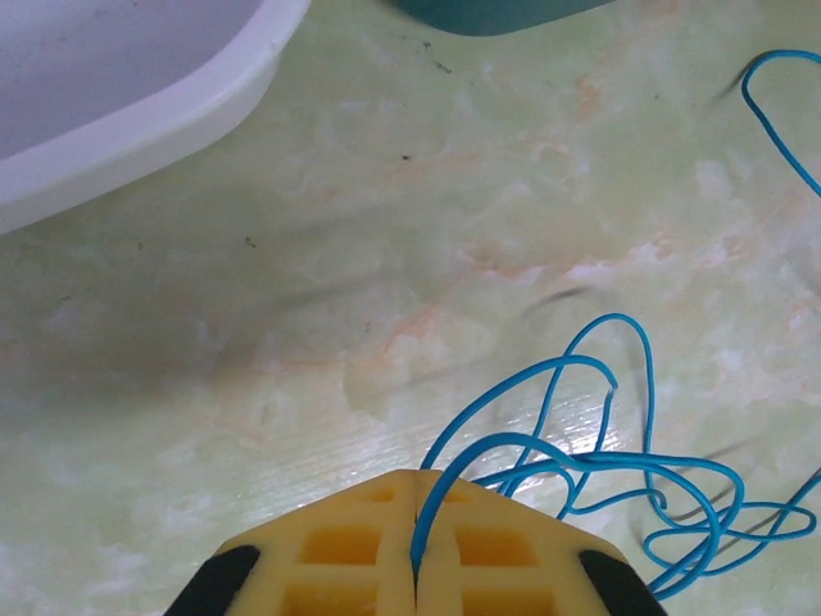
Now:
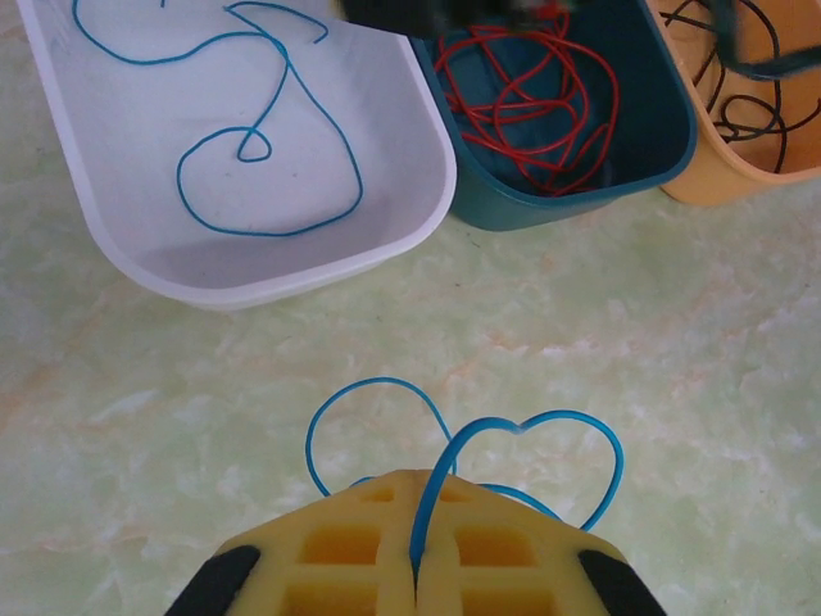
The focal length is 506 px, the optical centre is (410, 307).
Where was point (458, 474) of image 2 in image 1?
hidden
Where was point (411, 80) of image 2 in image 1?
out of view
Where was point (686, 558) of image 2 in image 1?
[779, 571]
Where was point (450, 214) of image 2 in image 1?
[385, 6]
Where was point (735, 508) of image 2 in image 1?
out of view
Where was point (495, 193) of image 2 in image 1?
out of view
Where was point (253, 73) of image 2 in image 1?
out of view
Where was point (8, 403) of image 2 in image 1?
out of view
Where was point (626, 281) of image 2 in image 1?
[734, 123]
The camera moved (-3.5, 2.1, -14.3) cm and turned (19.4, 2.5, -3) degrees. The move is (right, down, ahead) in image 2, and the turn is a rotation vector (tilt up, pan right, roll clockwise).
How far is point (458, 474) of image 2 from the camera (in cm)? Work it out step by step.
Match in image 1: hidden, so can't triangulate
Estimated depth ≈ 27.5 cm
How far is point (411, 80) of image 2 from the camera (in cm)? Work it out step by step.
Match in image 1: out of view, so can't triangulate
Estimated depth ≈ 25.4 cm
